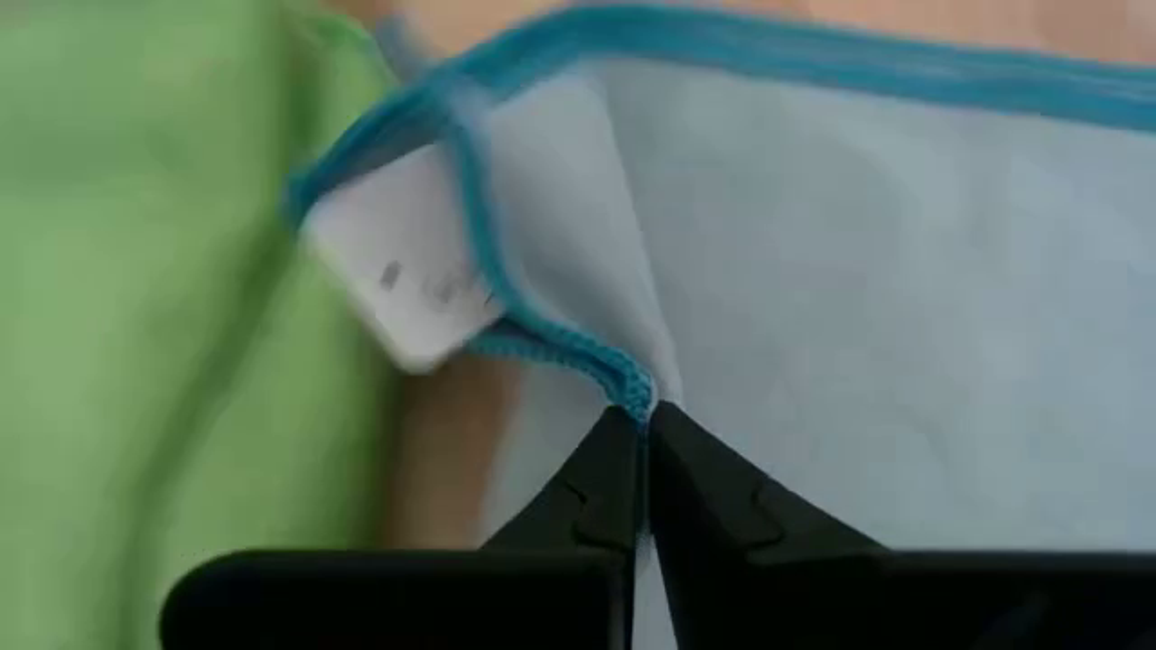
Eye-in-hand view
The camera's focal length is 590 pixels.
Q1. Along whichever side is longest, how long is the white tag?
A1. The estimate for the length of the white tag is 4 cm.

